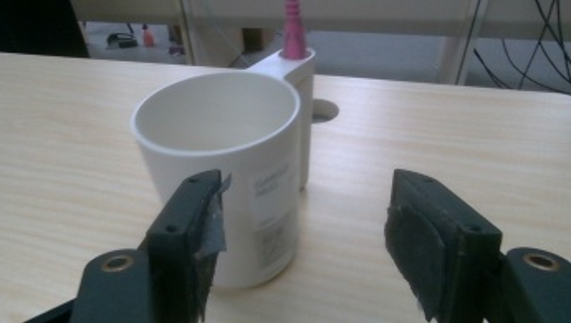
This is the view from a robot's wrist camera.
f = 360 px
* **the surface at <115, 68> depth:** 46.4 centimetres
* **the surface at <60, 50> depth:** 130.0 centimetres
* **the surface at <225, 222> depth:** 16.0 centimetres
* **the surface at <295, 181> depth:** 17.6 centimetres
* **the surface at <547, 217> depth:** 23.5 centimetres
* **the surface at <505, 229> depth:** 22.8 centimetres
